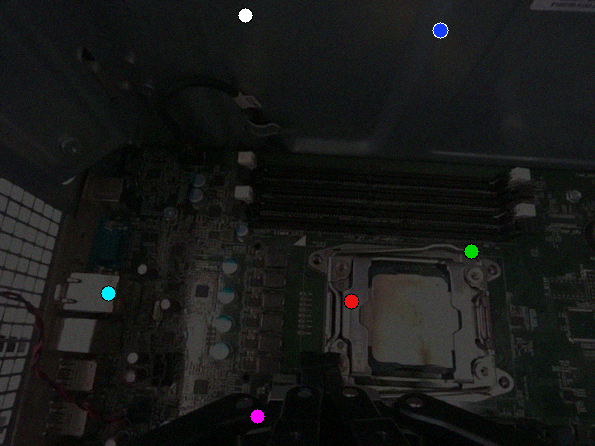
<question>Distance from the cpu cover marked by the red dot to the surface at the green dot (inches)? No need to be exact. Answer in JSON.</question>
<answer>{"answer_in": 3}</answer>
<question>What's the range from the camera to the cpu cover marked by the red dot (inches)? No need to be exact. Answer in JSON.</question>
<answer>{"answer_in": 7}</answer>
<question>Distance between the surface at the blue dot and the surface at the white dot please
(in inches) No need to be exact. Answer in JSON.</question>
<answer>{"answer_in": 3}</answer>
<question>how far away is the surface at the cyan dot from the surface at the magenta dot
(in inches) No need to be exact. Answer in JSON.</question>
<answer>{"answer_in": 4}</answer>
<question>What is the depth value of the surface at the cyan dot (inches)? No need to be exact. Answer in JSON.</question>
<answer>{"answer_in": 6}</answer>
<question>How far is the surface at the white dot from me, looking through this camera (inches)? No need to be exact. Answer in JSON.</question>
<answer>{"answer_in": 5}</answer>
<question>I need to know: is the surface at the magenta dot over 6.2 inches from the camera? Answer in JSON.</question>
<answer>{"answer": false}</answer>
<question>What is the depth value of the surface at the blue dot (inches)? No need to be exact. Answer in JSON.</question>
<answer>{"answer_in": 5}</answer>
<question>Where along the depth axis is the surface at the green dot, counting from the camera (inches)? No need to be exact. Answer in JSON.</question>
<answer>{"answer_in": 8}</answer>
